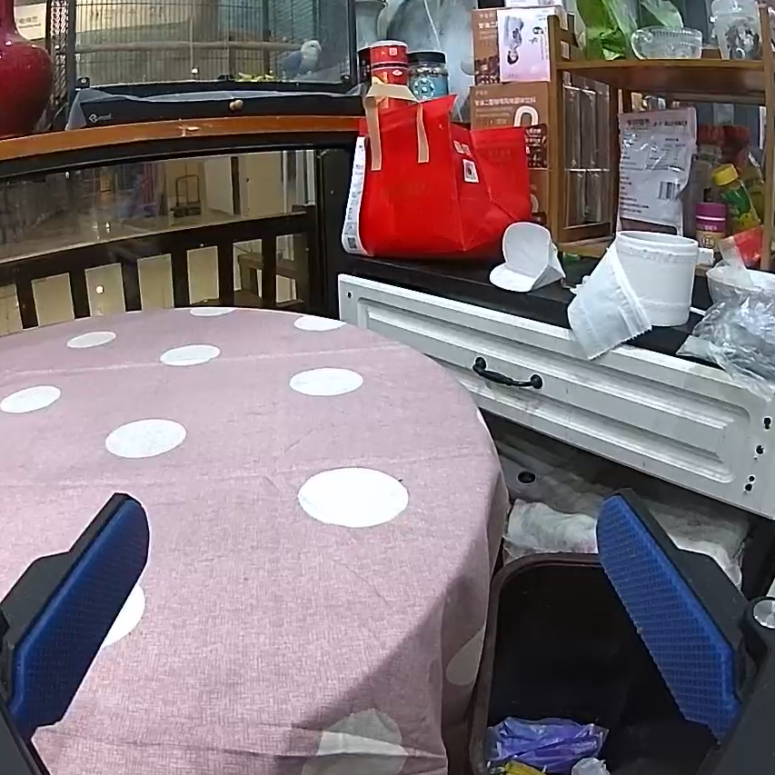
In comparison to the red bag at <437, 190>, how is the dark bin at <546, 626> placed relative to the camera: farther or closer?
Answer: closer
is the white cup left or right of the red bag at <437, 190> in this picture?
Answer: right
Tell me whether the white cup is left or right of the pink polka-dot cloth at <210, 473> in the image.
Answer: right
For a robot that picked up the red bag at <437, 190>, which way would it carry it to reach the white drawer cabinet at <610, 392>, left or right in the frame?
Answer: right
